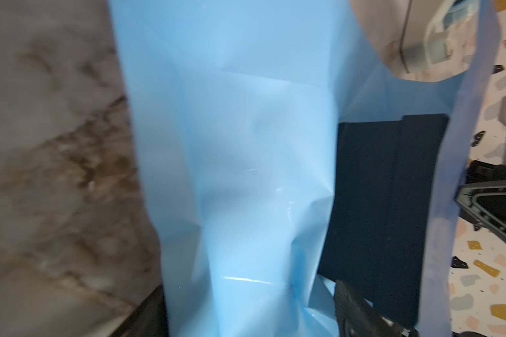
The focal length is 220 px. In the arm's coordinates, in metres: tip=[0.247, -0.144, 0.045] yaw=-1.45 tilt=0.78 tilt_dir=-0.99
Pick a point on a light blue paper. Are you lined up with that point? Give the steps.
Light blue paper: pixel (250, 62)
Where the gripper would land if lowered vertically: (212, 269)
Gap right in the image ≈ 0.008 m
Gap up in the image ≈ 0.094 m
Image right, in the arm's axes = (cos(yaw), sin(yaw)) = (cos(-1.45), sin(-1.45)) = (0.121, -0.993)
Image up, in the arm's axes = (-sin(yaw), cos(yaw)) = (0.993, 0.121)
Move = gap right × image right + gap up × image up = 0.008 × (0.121, -0.993) + 0.094 × (0.993, 0.121) = (0.094, 0.003) m
Goal = tip + move = (0.247, -0.144) + (0.094, 0.003) = (0.341, -0.141) m
Length of the move = √(0.094² + 0.003²) = 0.094 m
Lined up (within 0.02 m)? 0.094 ≥ 0.02, so no
